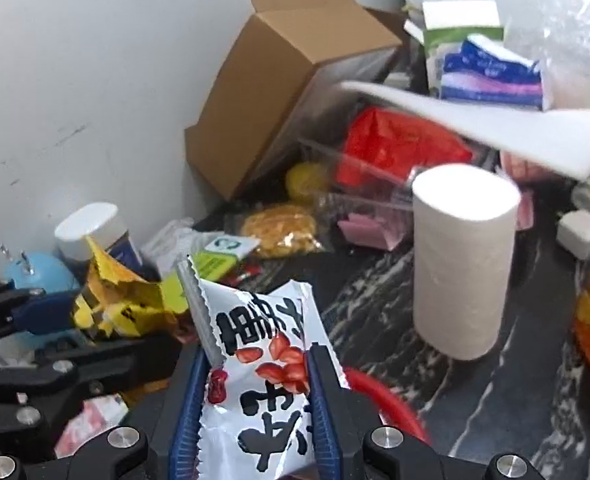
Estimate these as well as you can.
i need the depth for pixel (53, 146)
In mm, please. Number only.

385

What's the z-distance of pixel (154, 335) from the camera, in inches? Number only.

5.9

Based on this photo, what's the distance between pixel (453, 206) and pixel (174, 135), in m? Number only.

0.389

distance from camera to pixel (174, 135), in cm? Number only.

51.7

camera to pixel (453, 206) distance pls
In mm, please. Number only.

245

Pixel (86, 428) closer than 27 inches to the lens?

Yes.

